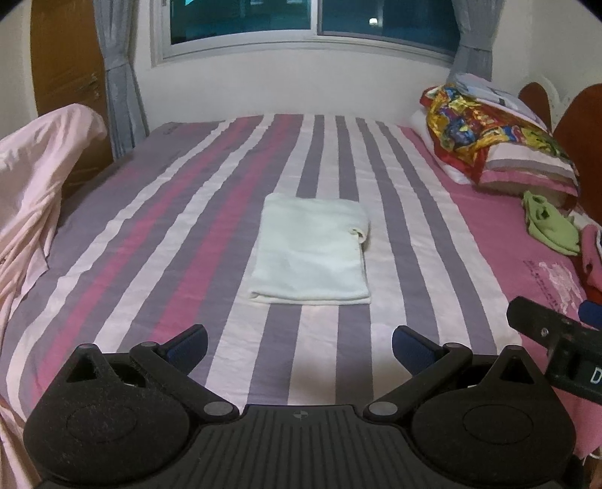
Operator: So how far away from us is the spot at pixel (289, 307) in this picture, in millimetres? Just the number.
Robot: 405
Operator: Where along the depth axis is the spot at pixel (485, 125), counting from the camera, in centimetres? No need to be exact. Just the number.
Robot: 65
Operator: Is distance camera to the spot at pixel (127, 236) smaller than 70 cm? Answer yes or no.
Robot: yes
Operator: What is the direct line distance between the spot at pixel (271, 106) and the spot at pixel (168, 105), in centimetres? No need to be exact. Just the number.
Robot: 59
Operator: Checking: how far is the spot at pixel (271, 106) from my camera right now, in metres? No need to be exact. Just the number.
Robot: 1.30
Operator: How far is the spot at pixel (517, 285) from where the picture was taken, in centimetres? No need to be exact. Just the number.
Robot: 44
